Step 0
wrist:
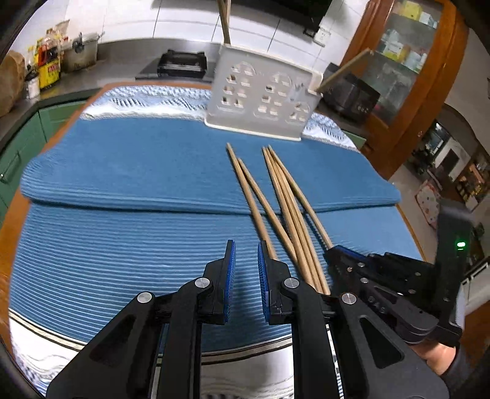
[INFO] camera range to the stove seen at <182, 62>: 23in
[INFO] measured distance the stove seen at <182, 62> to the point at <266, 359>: 35in
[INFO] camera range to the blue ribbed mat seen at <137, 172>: 8in
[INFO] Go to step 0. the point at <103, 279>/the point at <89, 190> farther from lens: The point at <89, 190>
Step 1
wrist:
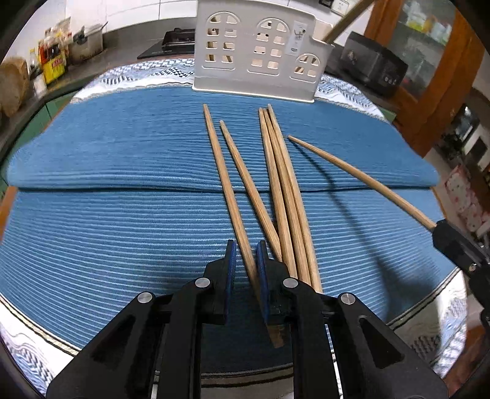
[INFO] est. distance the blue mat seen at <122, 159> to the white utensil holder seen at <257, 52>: 8in
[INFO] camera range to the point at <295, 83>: 9in
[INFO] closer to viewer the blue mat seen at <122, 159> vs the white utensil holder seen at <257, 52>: The blue mat
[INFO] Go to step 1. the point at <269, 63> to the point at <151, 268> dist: 10in
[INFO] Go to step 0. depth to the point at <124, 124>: 10in
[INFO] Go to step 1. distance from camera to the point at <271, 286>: 3in
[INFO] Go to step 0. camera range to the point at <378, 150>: 32in
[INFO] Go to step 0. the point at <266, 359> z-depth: 5in
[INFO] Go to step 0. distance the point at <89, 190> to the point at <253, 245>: 7in
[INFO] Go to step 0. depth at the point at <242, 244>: 7in
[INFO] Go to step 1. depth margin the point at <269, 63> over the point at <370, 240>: 2in
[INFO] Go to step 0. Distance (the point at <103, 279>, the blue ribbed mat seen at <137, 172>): 5in
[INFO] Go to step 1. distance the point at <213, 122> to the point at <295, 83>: 6in
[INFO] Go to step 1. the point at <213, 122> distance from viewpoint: 8in
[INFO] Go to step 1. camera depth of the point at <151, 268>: 4in
